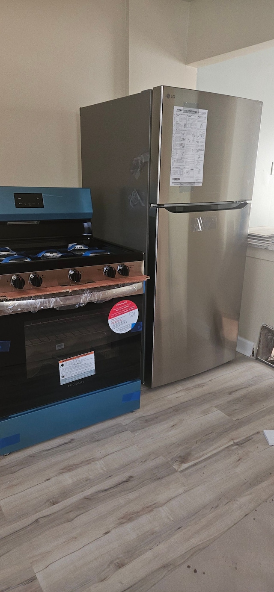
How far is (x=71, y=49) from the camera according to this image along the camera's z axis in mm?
2158

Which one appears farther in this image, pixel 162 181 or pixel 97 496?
pixel 162 181

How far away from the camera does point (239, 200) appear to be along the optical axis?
2.20 meters

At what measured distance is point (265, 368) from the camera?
8.39 feet

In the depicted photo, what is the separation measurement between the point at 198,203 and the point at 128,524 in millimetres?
1455

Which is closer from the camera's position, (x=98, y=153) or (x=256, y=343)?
(x=98, y=153)

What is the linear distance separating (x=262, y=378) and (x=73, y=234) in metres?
1.44

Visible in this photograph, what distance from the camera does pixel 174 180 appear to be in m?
1.87

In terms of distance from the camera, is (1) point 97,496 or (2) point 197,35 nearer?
(1) point 97,496

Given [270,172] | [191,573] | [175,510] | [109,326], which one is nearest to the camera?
[191,573]

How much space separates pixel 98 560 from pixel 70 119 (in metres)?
2.13

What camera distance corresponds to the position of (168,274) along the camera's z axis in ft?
6.63

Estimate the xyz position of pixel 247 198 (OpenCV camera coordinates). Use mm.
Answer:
(630, -555, 2252)

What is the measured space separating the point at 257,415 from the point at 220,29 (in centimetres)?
222

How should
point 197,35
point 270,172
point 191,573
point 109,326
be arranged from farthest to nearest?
point 270,172 > point 197,35 > point 109,326 > point 191,573

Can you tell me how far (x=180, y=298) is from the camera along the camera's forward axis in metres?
2.11

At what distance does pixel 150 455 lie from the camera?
1.73 m

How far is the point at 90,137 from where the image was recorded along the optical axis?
86.7 inches

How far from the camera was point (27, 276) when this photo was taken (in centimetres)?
151

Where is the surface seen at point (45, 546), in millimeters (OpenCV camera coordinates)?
(-305, 835, 1314)

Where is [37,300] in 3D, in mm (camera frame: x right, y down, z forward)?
(-387, 18, 1540)

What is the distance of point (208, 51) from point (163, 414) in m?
2.20

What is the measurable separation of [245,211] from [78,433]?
4.92ft
